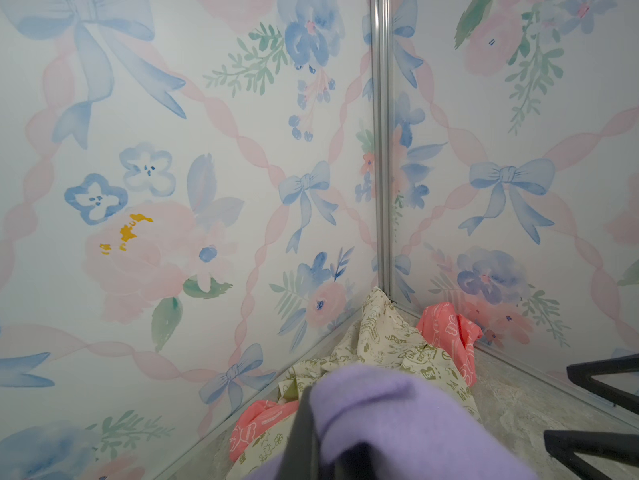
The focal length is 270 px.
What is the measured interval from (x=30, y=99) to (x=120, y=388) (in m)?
0.387

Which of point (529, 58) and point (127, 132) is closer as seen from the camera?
point (127, 132)

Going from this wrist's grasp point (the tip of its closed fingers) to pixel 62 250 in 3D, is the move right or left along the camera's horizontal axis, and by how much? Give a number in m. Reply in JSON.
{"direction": "left", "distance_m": 0.332}

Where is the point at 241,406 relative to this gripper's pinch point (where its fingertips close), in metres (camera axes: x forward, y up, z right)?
(0.501, -0.294, -0.174)

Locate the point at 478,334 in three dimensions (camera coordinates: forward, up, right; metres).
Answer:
(0.634, -0.212, 0.383)

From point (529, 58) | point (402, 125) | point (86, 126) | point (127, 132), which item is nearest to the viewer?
point (86, 126)

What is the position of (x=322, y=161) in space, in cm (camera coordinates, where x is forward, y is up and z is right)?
(60.1, 16.2, 0.7)

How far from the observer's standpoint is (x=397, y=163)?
2.293 feet

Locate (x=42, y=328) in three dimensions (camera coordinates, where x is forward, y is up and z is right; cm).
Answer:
(35.4, -10.8, -36.1)

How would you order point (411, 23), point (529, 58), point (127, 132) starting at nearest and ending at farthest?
point (127, 132) → point (529, 58) → point (411, 23)

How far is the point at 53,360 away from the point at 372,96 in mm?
739

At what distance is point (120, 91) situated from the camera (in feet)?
1.174

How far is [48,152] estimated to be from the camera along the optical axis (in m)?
0.327

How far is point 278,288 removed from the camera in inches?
23.64

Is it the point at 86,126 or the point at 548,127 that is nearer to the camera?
the point at 86,126

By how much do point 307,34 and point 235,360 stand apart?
2.023ft

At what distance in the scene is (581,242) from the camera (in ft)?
1.542

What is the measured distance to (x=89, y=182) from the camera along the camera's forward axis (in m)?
0.356

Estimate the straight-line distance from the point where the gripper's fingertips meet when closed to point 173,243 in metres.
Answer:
0.421

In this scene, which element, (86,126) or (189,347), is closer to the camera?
(86,126)

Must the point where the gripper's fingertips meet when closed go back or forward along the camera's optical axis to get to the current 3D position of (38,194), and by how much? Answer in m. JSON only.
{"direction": "forward", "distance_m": 0.236}

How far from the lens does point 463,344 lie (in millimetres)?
559

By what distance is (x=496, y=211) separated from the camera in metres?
0.558

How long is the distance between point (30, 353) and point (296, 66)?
1.878 ft

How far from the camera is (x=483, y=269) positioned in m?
0.624

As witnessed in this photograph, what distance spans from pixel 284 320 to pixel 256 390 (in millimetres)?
162

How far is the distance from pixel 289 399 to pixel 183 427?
0.207m
